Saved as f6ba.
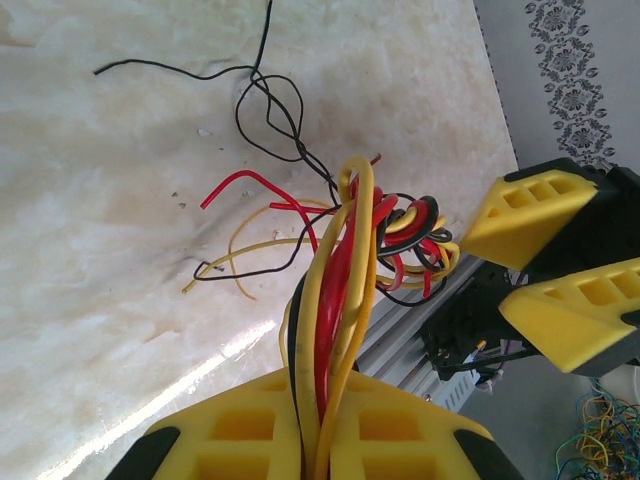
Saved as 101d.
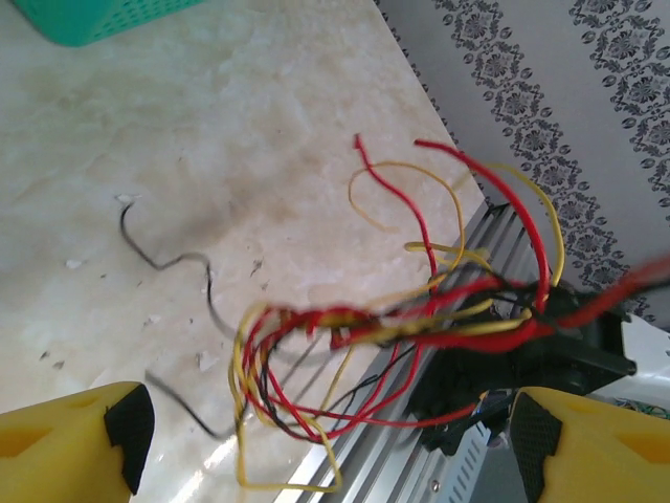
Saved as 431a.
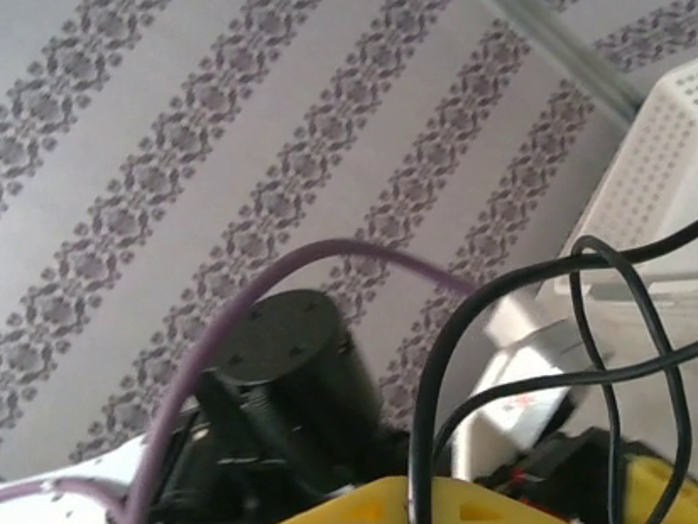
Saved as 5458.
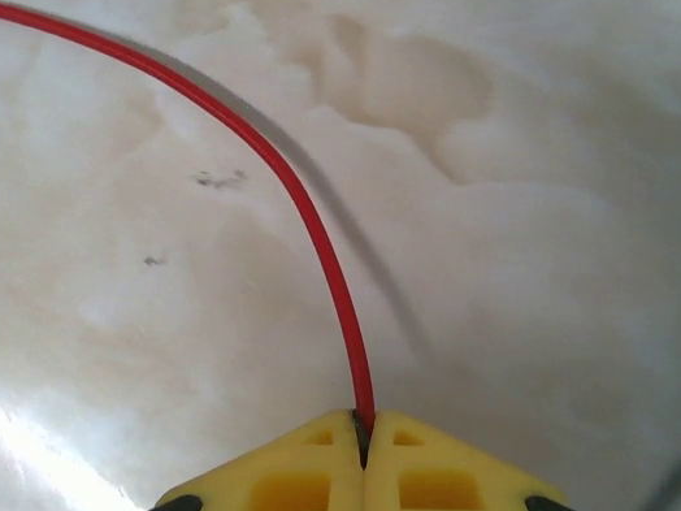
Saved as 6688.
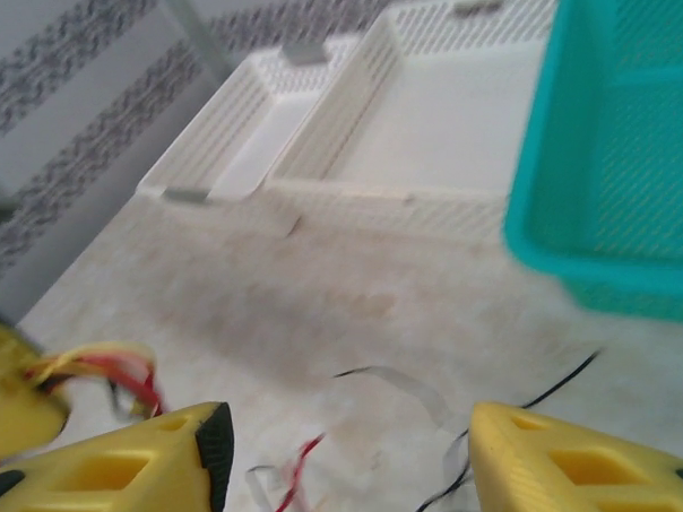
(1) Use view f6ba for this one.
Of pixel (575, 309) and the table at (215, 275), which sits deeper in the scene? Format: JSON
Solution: {"result": "table at (215, 275)"}
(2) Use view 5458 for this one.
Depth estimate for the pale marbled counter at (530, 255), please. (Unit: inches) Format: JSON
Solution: {"result_in": 4.2}
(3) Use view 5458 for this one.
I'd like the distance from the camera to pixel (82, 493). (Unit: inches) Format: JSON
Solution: {"result_in": 4.1}
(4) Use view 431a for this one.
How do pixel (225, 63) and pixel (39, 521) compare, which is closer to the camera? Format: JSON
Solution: {"result": "pixel (39, 521)"}
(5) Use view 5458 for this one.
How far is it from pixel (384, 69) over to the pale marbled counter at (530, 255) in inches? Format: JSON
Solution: {"result_in": 2.0}
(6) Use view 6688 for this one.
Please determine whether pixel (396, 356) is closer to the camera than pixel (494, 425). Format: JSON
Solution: {"result": false}
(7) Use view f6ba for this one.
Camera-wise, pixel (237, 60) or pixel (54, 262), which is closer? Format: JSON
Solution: {"result": "pixel (54, 262)"}
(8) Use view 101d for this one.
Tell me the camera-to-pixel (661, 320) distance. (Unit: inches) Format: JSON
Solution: {"result_in": 24.2}
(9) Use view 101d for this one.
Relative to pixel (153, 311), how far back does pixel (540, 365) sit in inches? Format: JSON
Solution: {"result_in": 3.4}
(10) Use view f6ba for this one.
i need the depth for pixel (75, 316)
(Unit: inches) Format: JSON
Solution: {"result_in": 8.7}
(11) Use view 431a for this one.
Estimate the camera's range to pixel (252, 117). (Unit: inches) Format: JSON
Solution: {"result_in": 32.3}
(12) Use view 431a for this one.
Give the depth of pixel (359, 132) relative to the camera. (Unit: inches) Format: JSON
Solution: {"result_in": 33.8}
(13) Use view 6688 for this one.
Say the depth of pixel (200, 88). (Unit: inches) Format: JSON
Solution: {"result_in": 34.5}
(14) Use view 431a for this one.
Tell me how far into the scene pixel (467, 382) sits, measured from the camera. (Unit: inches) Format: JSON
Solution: {"result_in": 35.0}
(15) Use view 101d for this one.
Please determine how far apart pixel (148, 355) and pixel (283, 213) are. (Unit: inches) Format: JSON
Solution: {"result_in": 6.0}
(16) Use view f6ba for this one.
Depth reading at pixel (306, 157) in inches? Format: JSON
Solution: {"result_in": 13.3}
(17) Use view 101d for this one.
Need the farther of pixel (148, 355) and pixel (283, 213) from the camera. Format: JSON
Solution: {"result": "pixel (283, 213)"}
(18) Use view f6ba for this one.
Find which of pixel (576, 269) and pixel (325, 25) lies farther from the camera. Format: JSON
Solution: {"result": "pixel (325, 25)"}
